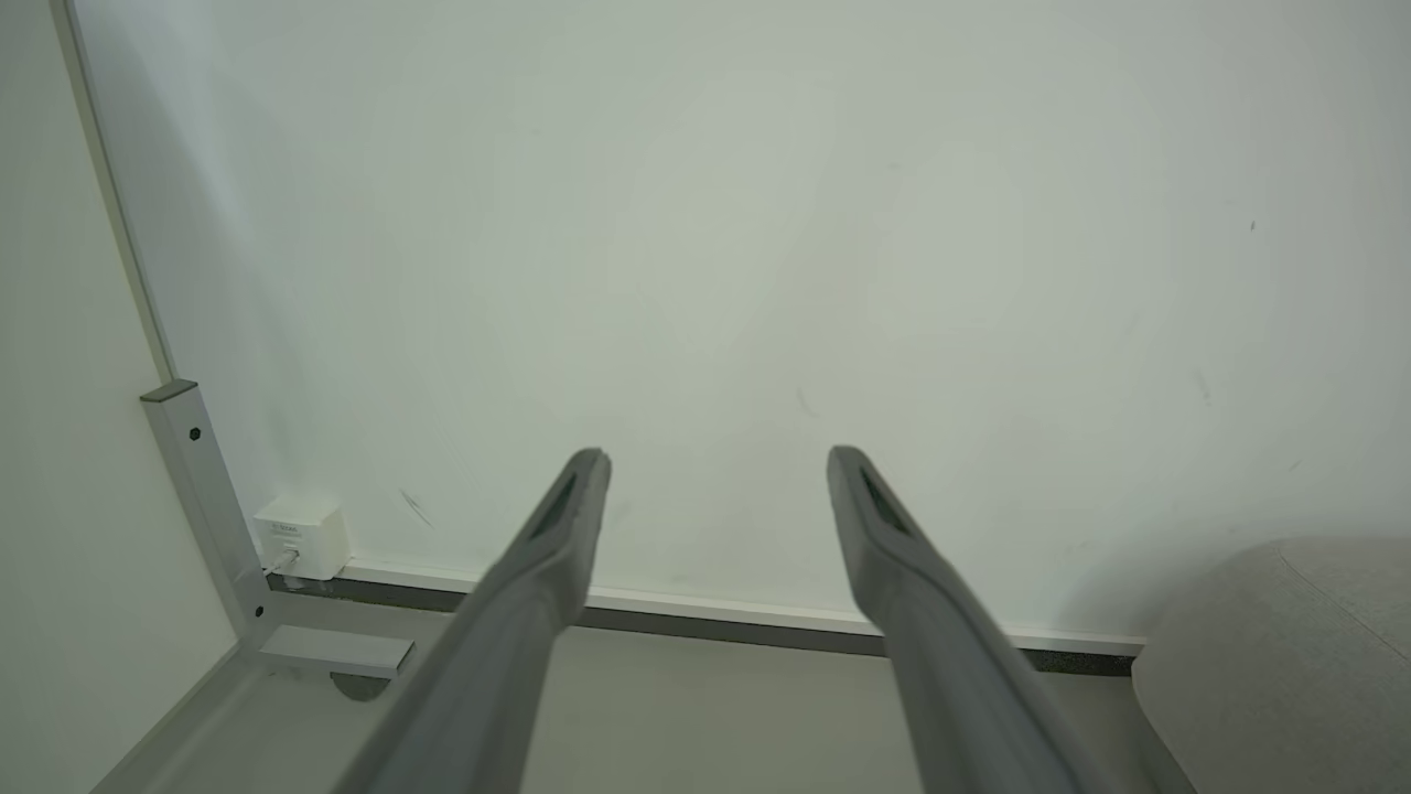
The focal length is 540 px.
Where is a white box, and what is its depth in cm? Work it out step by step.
Position in the image: (295, 522)
Endpoints: (302, 497), (302, 577)
Span in pixels = 577 - 497 = 80 px
Real span: about 10.4 cm
Distance = focal length * real span / span in pixels = 540 * 10.4 / 80 = 70.2 cm
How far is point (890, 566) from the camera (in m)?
0.079
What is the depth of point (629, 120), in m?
0.495
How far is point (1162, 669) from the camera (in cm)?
55.6
